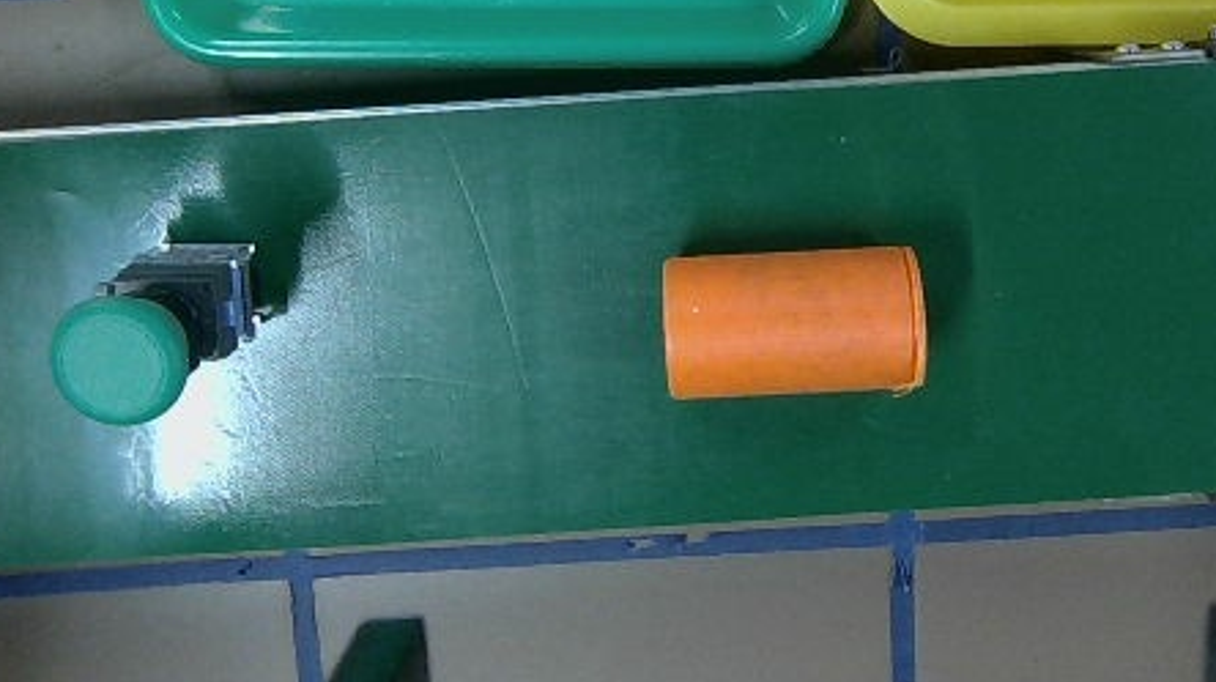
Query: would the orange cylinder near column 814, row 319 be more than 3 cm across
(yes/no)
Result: Yes
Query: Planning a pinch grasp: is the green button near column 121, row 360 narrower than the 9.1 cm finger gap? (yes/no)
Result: Yes
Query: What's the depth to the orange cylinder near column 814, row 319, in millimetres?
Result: Around 398 mm.
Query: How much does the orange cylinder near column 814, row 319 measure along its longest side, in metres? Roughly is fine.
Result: Maybe 0.08 m.
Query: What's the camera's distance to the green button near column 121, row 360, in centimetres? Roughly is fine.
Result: Roughly 37 cm from the viewpoint.
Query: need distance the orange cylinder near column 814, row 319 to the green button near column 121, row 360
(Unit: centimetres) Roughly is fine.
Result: Straight line: 20 cm.
